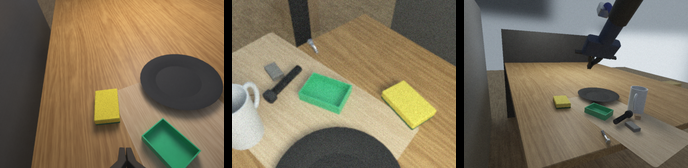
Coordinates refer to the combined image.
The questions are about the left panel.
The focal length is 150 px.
Operator: To get the tool pointing straight at the plate, which way do I go and by how much? No need to be exact.
Robot: right: 194 millimeters, up: 62 millimeters
Operator: How far is the tray displaced sideways from the gripper fingers? No need to be exact.
Robot: right: 117 millimeters
Operator: How far across, left or right, is the sponge from the jaws? No need to be exact.
Robot: left: 33 millimeters
Operator: What forward distance along the gripper's axis separates the fingertips from the sponge? No need to be exact.
Robot: approximately 267 millimeters
